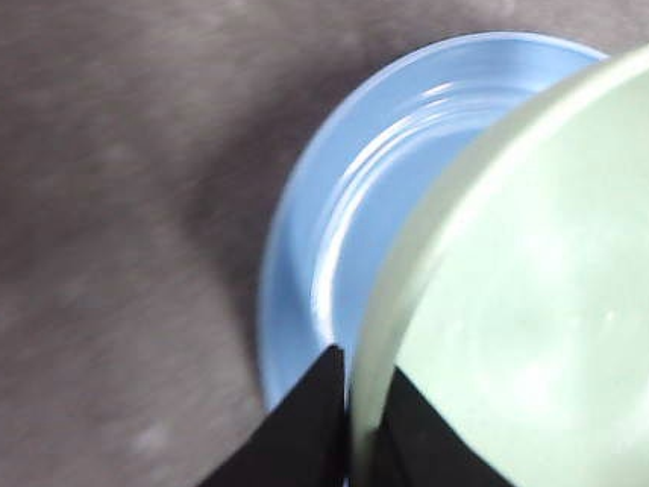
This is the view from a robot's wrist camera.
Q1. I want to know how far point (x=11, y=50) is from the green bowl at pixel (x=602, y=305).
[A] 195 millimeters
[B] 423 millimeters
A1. [A]

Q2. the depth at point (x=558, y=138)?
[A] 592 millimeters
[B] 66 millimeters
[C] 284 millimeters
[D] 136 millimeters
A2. [D]

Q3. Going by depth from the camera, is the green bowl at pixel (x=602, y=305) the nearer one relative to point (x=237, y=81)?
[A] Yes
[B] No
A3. [A]

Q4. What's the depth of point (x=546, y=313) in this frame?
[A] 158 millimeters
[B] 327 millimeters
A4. [A]

